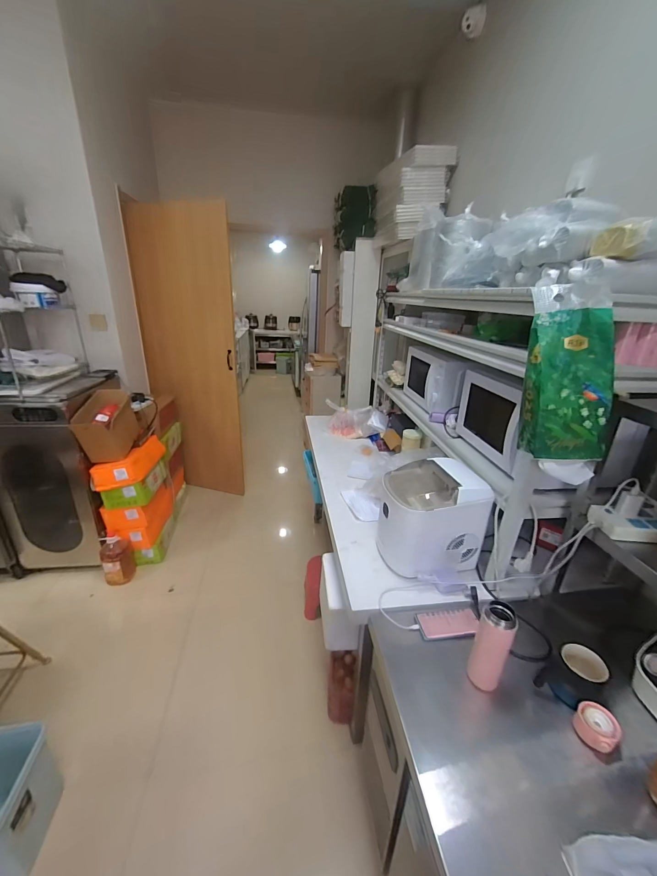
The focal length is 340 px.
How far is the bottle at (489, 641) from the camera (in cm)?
71.5
